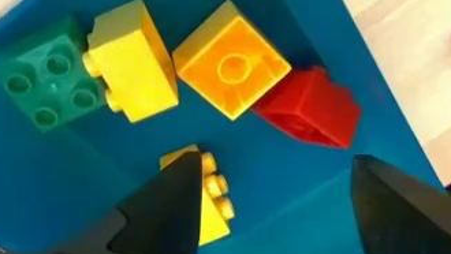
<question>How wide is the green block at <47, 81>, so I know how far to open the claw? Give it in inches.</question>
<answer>1.1</answer>
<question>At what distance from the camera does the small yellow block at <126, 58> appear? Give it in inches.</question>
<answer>5.8</answer>
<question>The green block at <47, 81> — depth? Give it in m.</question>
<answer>0.158</answer>
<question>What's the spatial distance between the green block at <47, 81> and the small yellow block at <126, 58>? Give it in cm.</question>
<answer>3.3</answer>
